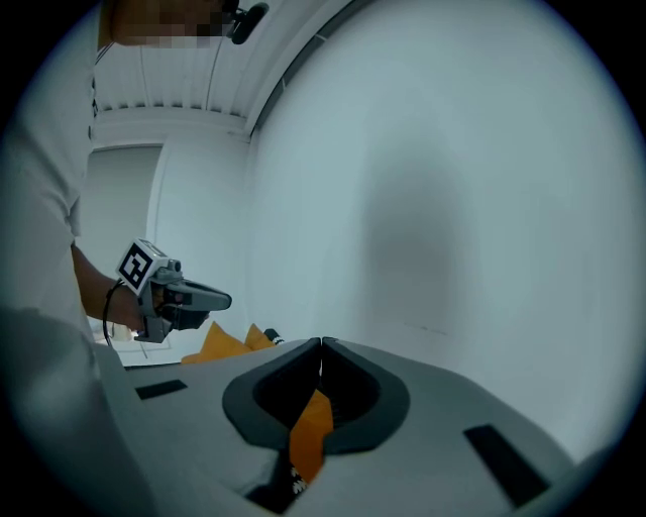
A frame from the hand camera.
closer one (the spot at x=184, y=231, the spot at x=267, y=257): spot at x=267, y=257
closer one (the spot at x=423, y=131, the spot at x=274, y=152): spot at x=423, y=131
closer one (the spot at x=200, y=224, the spot at x=278, y=233): spot at x=278, y=233
distance from the spot at x=200, y=224 to the spot at x=423, y=131 (inches): 74
Euclidean distance the spot at x=184, y=231 to the spot at x=278, y=233 (inches): 47
the spot at x=217, y=266 depth estimate (inches): 57
range the spot at x=274, y=152 to the spot at x=267, y=257 (inches): 34
